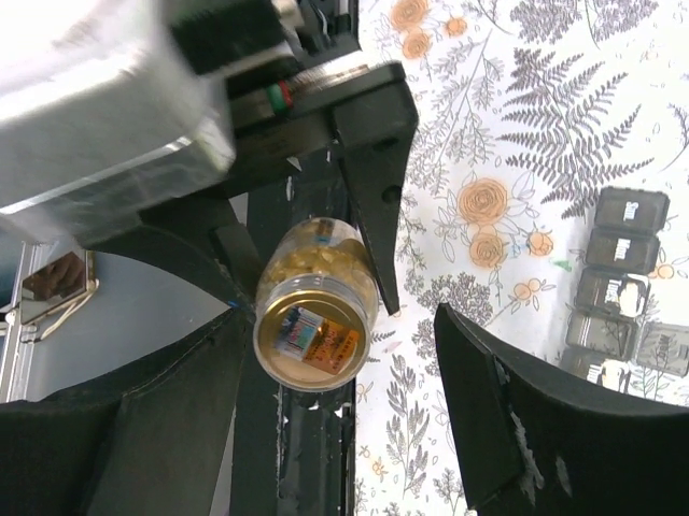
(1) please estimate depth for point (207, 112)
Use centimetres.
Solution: 6.4 centimetres
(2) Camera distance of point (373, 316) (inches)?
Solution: 6.3 inches
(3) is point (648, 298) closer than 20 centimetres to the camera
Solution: no
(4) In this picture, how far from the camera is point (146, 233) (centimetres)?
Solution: 12.8 centimetres
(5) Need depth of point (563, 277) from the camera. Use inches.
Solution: 12.2 inches
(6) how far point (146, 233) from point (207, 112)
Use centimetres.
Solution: 7.6 centimetres
